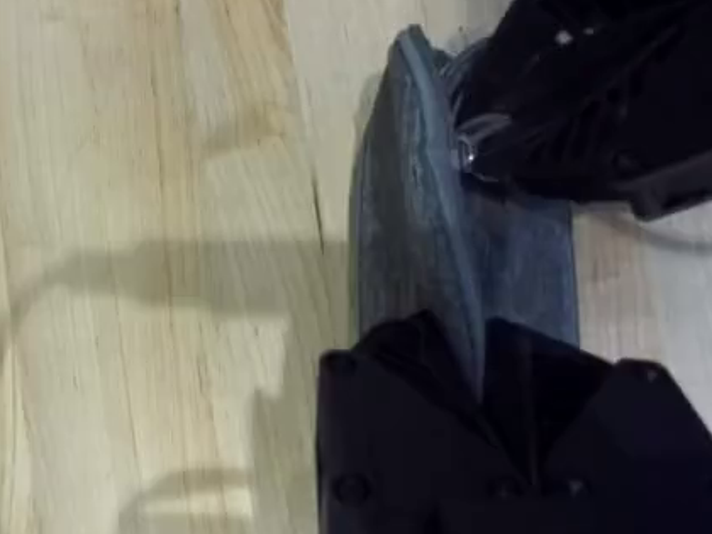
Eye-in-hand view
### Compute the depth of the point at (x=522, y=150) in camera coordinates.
7 in

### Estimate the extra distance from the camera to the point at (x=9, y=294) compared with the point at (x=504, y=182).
2 in

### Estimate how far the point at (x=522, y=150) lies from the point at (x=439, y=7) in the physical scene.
5 in

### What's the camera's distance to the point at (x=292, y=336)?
10 in

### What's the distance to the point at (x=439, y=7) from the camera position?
11 in

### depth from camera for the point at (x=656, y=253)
11 in

